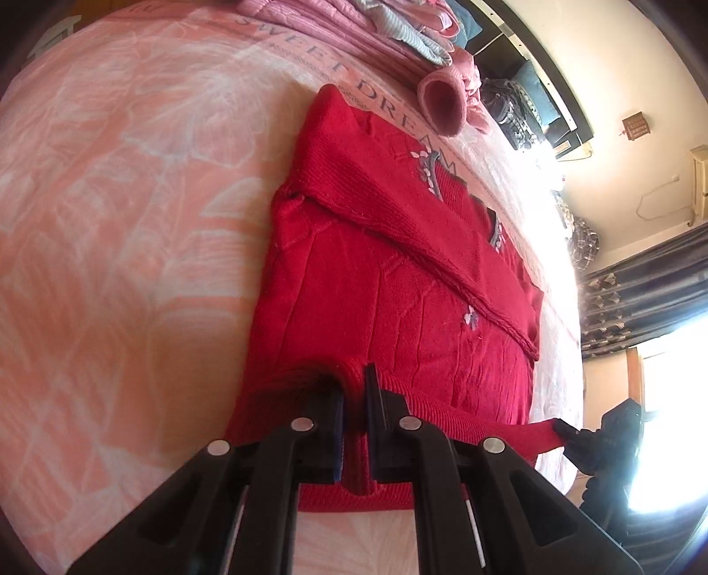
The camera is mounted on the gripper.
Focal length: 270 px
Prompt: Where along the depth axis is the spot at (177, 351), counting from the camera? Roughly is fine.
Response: 11 centimeters

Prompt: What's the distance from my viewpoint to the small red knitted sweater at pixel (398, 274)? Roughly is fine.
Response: 22 centimeters

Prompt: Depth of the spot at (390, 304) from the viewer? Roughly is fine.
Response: 20 centimeters

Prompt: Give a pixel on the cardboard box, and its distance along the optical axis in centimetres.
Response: I can't spot any cardboard box.

